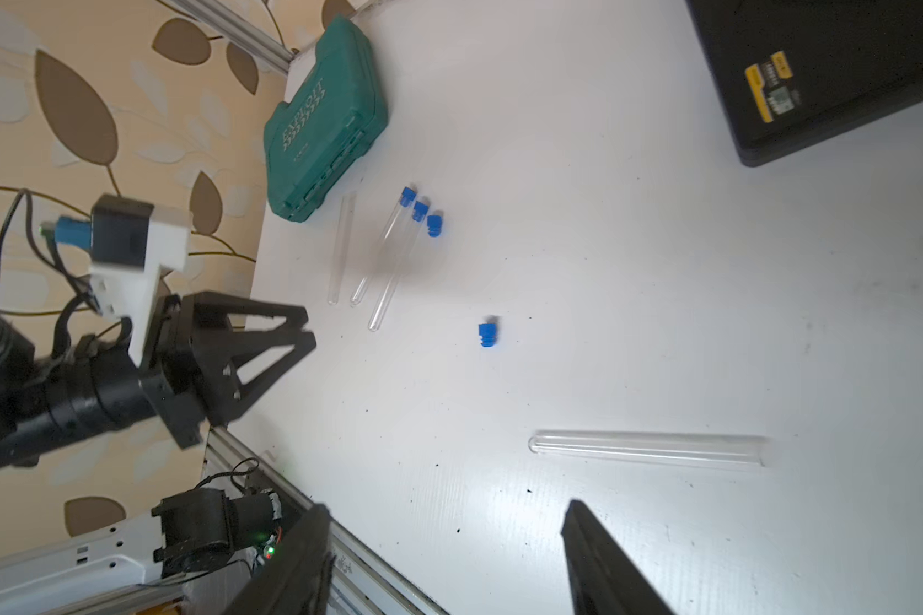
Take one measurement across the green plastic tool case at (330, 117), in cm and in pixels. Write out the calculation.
Real size: about 26.3 cm
Opposite edges: (272, 209), (372, 52)
Apparent size = sqrt((372 - 272)^2 + (209 - 52)^2) = 186 px
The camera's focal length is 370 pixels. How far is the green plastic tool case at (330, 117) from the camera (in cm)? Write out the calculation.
Distance from the camera = focal length * real size / apparent size = 370 * 26.3 / 186 = 52.3 cm
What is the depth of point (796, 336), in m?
0.220
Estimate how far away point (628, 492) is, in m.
0.265
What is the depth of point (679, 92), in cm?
27.9
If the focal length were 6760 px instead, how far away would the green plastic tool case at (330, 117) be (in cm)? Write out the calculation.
Distance from the camera = focal length * real size / apparent size = 6760 * 26.3 / 186 = 955.8 cm
